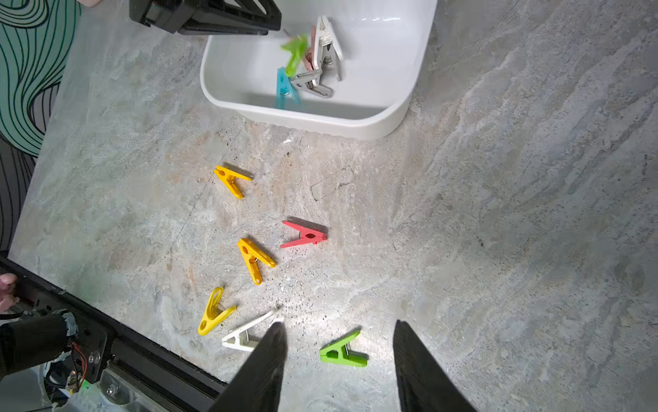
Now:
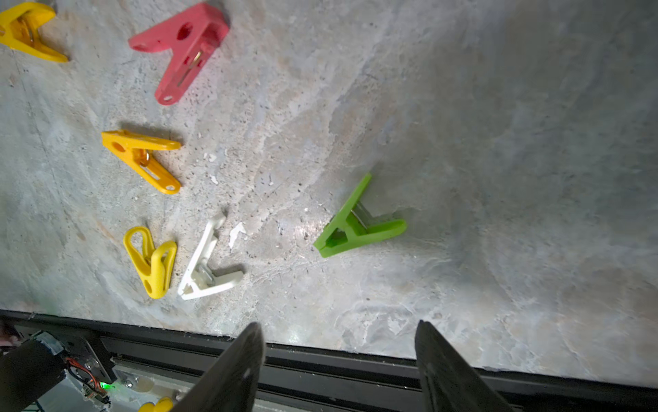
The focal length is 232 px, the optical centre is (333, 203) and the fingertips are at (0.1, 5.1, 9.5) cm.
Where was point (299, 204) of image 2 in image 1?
[320, 325]
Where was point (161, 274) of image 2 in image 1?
[217, 322]
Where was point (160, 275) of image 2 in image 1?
[216, 322]
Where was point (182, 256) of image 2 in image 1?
[234, 316]
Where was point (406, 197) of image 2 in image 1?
[370, 349]
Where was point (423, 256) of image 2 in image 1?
[369, 384]
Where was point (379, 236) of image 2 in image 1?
[352, 363]
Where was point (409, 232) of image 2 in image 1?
[367, 368]
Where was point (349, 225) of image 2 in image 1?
[341, 350]
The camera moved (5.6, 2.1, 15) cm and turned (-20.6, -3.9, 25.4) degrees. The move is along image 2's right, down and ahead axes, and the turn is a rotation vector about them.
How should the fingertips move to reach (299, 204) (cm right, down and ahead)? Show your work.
In image 1: (320, 325)
Lens distortion: small, but non-square pixels can throw off triangulation
Estimated depth ≈ 12.9 cm
Right of the camera = (x − centre x) × depth ÷ focal length = (299 − 333) × 12.9 ÷ 232 = -1.9 cm
Down from the camera = (y − centre y) × depth ÷ focal length = (204 − 203) × 12.9 ÷ 232 = 0.1 cm
Offset = (right, down, depth) − fingertips = (-1.9, 0.1, 12.9) − (0.1, 5.1, 9.5) = (-2.0, -5.0, 3.4) cm
Between the fingers? no
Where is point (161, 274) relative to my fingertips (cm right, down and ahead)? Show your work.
In image 1: (217, 322)
Lens distortion: small
Corrected for the turn = (217, 322) rotated by (20.6, 3.9, -25.4) degrees = (285, 259)
Disparity in x = 285 − 161 = 124 px
Pixels from centre = 285 − 333 = -48 px
Depth = (focal length × move right − pixels from centre × move ahead) ÷ disparity = (232 × 5.6 − (-48) × 15) ÷ 124 = (1299.2 − (-720)) ÷ 124 = 2019.2 ÷ 124 = 16.3 cm
Right of the camera ≈ -12.2 cm
Down from the camera ≈ 4.7 cm
Offset = (right, down, depth) − fingertips = (-12.2, 4.7, 16.3) − (0.1, 5.1, 9.5) = (-12.3, -0.4, 6.8) cm
Between the fingers? no
